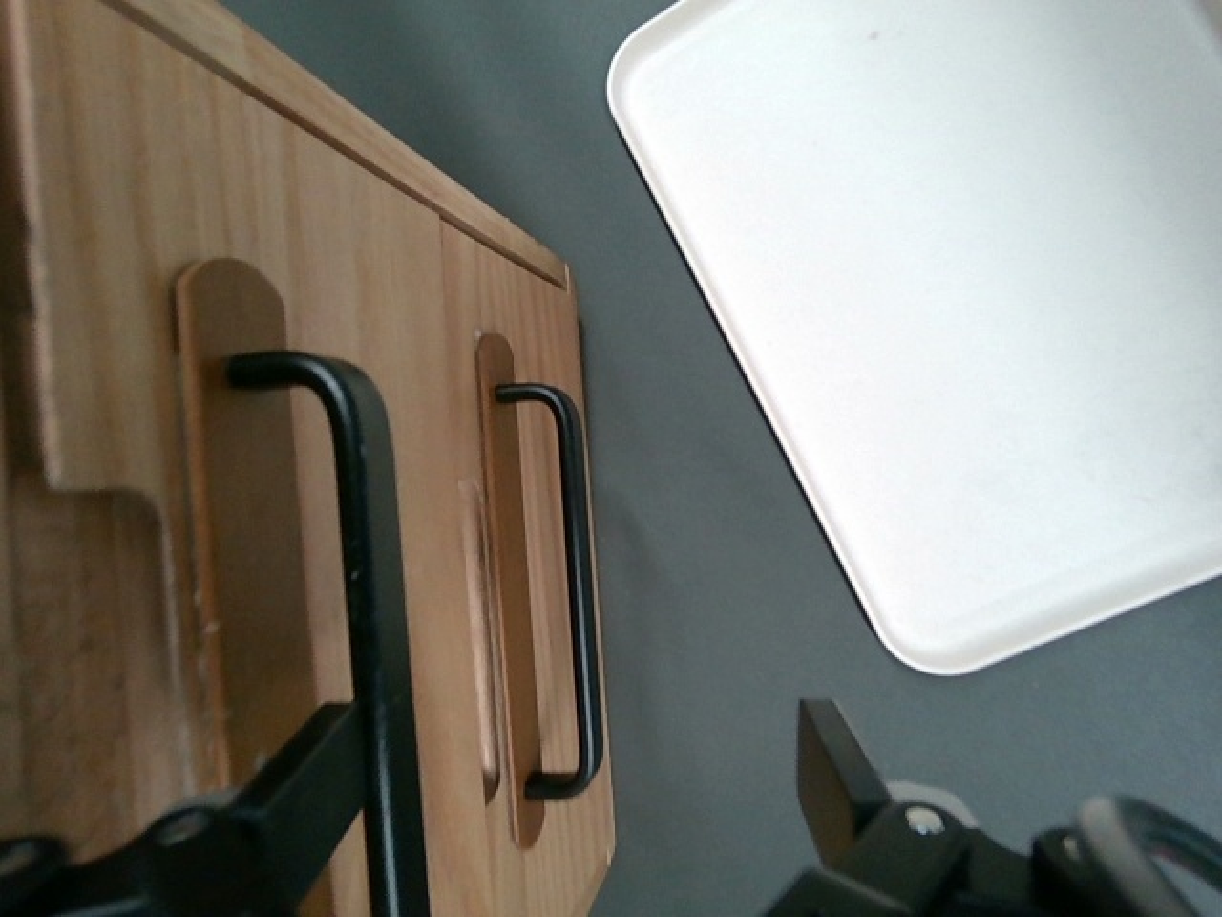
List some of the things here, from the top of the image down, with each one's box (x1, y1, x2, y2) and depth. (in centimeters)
white tray: [609, 0, 1222, 674], 37.3 cm
wooden cabinet: [0, 0, 613, 917], 13.7 cm

